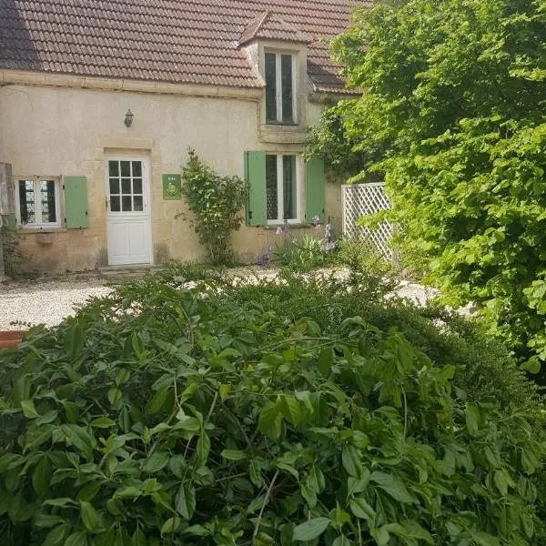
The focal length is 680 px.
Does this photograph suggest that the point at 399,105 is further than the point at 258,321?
Yes

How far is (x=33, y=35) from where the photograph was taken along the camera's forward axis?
41.7 feet

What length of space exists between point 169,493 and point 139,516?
76 millimetres

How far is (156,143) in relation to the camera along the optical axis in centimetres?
1362

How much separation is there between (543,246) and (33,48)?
1096cm

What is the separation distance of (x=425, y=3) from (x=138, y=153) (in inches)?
353

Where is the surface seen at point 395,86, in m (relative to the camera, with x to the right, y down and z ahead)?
(1.01, -1.53, 5.60)

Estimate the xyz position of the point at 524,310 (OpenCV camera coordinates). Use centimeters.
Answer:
(171, 26, 461)

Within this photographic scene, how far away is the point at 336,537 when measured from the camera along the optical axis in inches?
54.6

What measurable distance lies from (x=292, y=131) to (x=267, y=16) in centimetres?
256

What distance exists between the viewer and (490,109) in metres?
5.00

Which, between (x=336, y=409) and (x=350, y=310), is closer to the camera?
(x=336, y=409)

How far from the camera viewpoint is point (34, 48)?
12547mm

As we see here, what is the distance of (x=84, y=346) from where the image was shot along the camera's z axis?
1.85m

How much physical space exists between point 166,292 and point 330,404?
70 cm

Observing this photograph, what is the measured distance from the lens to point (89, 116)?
12969 millimetres

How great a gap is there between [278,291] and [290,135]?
11412 mm

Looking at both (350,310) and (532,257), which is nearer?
(350,310)

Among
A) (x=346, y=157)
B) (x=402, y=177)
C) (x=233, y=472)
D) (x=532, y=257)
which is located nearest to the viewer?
(x=233, y=472)

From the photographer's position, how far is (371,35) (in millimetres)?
6184

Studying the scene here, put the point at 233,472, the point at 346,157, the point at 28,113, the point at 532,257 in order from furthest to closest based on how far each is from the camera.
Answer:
the point at 346,157 > the point at 28,113 > the point at 532,257 > the point at 233,472

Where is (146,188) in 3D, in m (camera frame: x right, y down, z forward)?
(-2.55, -1.70, 13.73)

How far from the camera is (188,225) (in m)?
14.0
